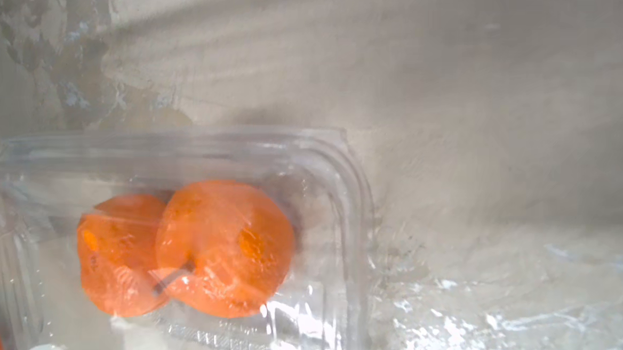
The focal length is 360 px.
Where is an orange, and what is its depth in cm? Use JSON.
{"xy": [224, 230], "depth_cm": 14.5}
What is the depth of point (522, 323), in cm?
13.6
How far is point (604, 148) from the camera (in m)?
0.12
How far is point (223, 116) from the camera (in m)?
0.17
